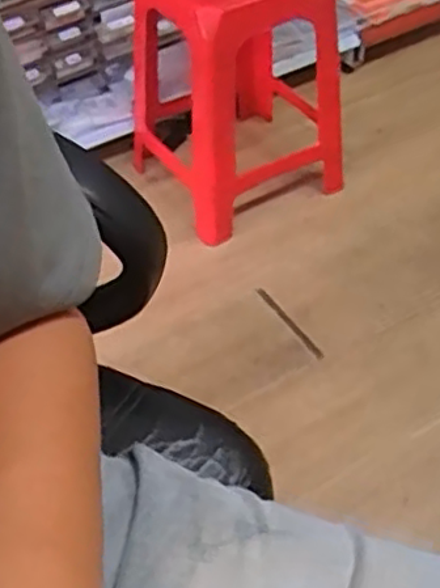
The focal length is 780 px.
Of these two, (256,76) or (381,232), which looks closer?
(381,232)

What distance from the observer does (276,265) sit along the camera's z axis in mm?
1438

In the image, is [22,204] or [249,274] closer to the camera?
[22,204]

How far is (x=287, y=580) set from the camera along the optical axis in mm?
439

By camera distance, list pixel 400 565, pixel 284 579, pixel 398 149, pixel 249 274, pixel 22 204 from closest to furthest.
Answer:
pixel 22 204 < pixel 284 579 < pixel 400 565 < pixel 249 274 < pixel 398 149

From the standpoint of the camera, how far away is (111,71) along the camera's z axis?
161.1 centimetres

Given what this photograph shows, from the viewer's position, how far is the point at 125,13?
60.24 inches

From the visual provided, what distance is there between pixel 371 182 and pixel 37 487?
1.35 meters

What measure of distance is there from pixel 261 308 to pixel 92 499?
1049 mm

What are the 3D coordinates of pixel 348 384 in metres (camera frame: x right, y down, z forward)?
(0.204, 0.144, 1.244)

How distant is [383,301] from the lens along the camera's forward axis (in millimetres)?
1361

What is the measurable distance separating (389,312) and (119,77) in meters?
0.74

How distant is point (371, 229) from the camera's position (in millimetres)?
1451

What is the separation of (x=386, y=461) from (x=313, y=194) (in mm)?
609

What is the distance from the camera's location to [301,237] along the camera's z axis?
1469 mm

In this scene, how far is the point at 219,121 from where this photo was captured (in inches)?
51.84

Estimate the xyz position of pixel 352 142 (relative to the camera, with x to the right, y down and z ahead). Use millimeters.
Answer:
(276, -317, 1644)

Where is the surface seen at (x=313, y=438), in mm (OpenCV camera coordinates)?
(146, 226, 1224)

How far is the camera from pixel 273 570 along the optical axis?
44.0 centimetres

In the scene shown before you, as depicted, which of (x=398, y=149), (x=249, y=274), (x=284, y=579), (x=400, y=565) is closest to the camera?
(x=284, y=579)

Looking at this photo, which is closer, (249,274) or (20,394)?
(20,394)

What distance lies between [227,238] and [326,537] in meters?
1.01

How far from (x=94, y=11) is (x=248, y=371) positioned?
807mm
